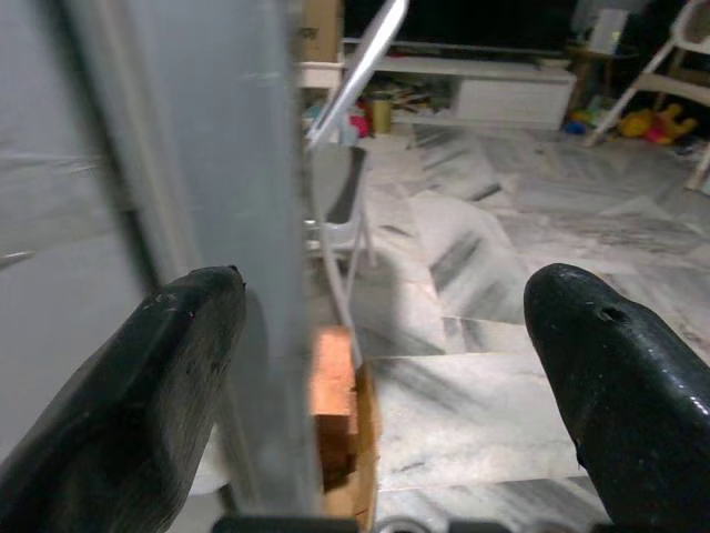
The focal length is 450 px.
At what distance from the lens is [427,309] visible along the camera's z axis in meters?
1.207

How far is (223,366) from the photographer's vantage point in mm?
91

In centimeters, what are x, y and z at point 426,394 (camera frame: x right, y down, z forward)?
(15.0, 28.5, 100.5)

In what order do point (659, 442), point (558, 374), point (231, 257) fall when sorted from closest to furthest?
point (659, 442), point (558, 374), point (231, 257)

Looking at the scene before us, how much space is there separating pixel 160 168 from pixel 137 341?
0.160ft

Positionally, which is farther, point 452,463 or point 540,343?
point 452,463

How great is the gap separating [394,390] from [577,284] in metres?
0.957

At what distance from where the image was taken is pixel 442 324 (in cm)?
116.7

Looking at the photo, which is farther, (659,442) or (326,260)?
(326,260)

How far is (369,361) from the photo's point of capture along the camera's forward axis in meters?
1.062

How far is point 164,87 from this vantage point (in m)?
0.093

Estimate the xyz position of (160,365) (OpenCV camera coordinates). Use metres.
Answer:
(-0.028, 0.014, 0.064)

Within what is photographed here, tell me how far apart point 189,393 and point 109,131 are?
0.060 meters

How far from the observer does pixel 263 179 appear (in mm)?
106

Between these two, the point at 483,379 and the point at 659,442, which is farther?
the point at 483,379

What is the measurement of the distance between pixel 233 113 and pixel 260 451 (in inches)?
4.74

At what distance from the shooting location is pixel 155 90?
93 millimetres

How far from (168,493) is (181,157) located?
6.8cm

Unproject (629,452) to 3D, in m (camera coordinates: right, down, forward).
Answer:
(0.040, 0.028, 0.067)

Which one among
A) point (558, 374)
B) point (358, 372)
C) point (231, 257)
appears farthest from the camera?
point (358, 372)

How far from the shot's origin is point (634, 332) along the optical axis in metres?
0.069

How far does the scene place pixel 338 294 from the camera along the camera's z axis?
35.43 inches

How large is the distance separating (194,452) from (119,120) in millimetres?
68
